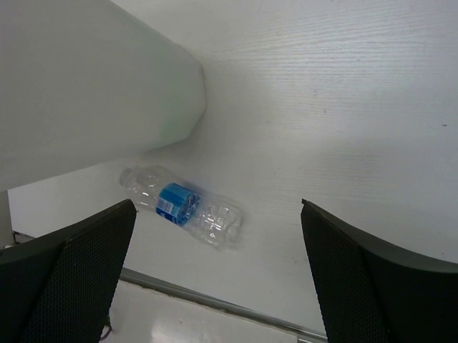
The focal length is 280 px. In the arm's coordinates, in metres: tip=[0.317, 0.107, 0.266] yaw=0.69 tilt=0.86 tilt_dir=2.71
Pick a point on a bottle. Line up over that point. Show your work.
Bottle: pixel (212, 221)
Spot straight below the gripper: (310, 164)
Offset right in the picture ≈ -0.148 m
Offset up in the picture ≈ -0.097 m
Picture right, in the arm's axes = (cos(yaw), sin(yaw)) = (cos(0.69), sin(0.69)) = (0.771, 0.637)
Picture up, in the arm's axes = (-sin(yaw), cos(yaw)) = (-0.637, 0.771)
Move = offset right · picture right + offset up · picture up = -0.148 · (0.771, 0.637) + (-0.097) · (-0.637, 0.771) = (-0.052, -0.169) m
New position = tip + move = (0.317, 0.107) + (-0.052, -0.169) = (0.265, -0.062) m
Length of the move = √((-0.052)² + (-0.169)²) = 0.177 m
Already lined up (within 0.02 m)? 0.177 ≥ 0.02, so no
